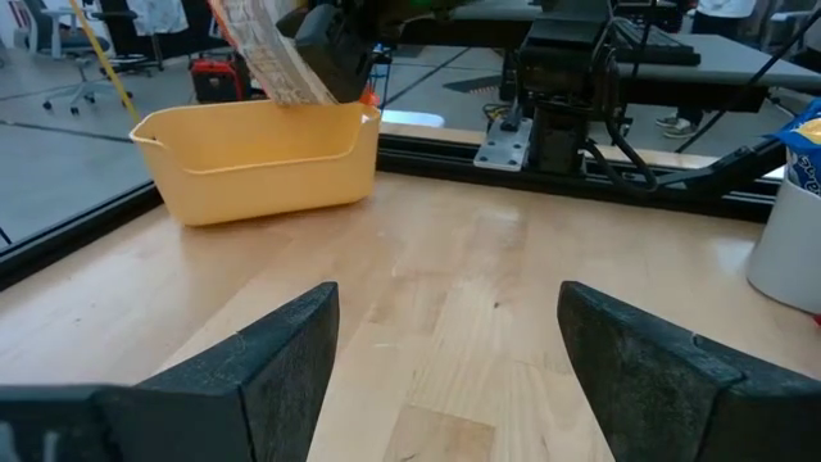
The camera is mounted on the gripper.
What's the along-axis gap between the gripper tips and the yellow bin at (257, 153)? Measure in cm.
roughly 34.4 centimetres
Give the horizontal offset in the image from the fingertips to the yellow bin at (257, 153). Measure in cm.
17.7 centimetres left
